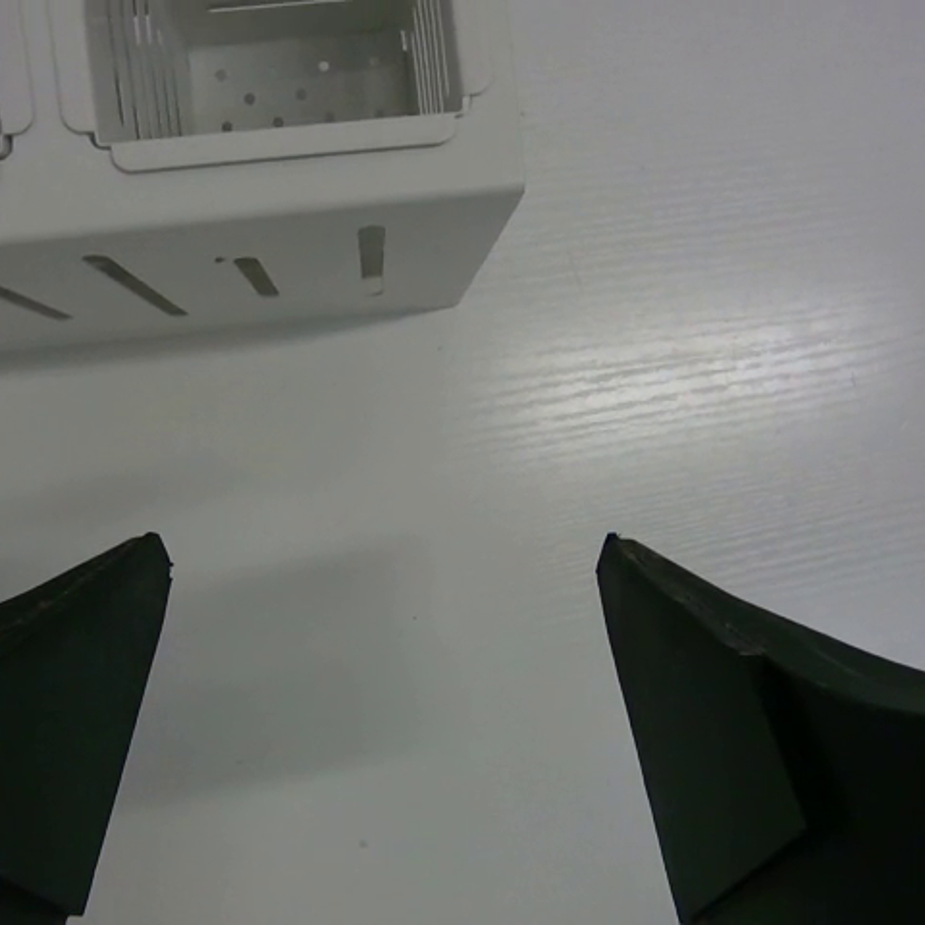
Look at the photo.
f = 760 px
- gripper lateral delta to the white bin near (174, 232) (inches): left by 1.7
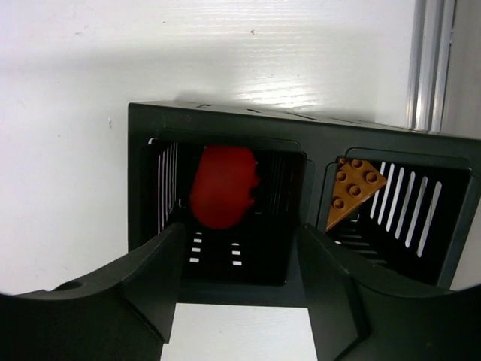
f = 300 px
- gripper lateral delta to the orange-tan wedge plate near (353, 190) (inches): right by 3.5
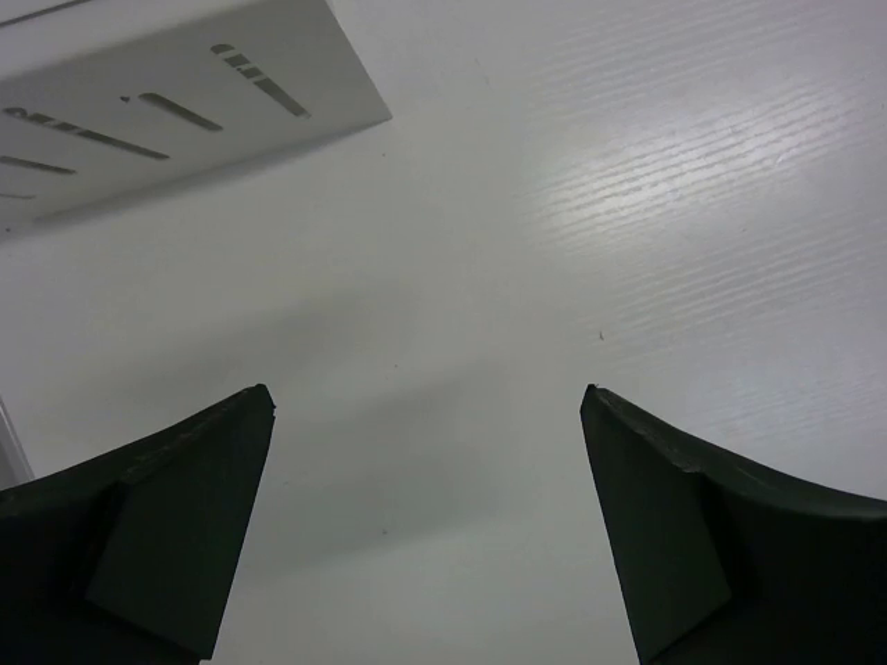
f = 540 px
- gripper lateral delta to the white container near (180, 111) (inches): left by 3.2
